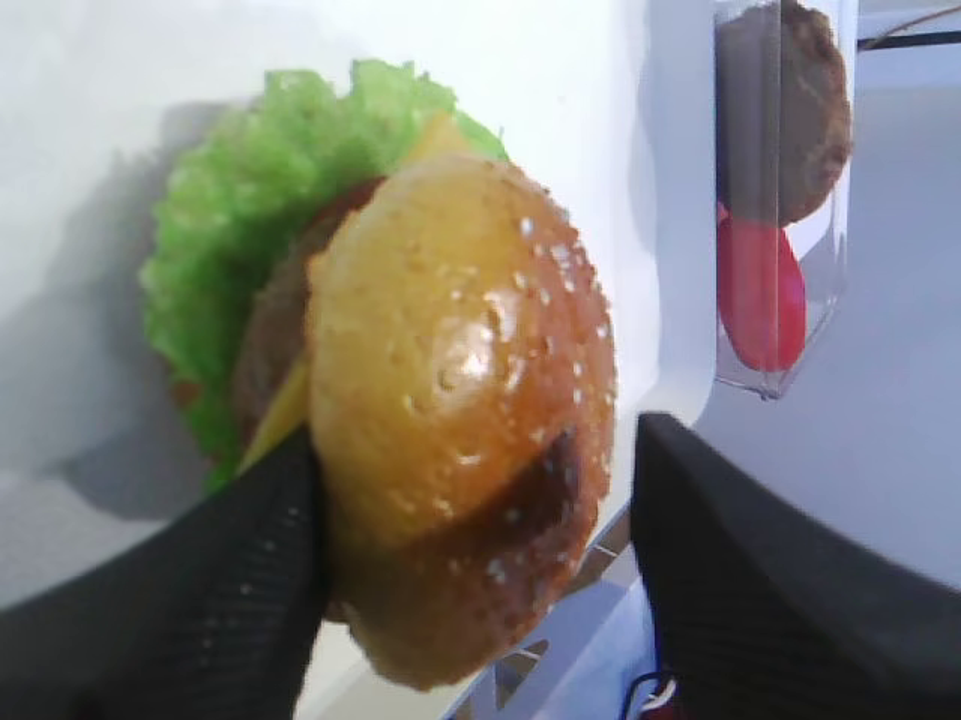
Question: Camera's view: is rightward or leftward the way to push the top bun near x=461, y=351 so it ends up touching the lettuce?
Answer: leftward

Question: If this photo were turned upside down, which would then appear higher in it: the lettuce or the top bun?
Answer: the top bun

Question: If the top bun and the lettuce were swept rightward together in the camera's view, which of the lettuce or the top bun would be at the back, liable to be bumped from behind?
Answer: the lettuce

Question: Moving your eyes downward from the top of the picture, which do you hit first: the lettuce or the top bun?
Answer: the lettuce

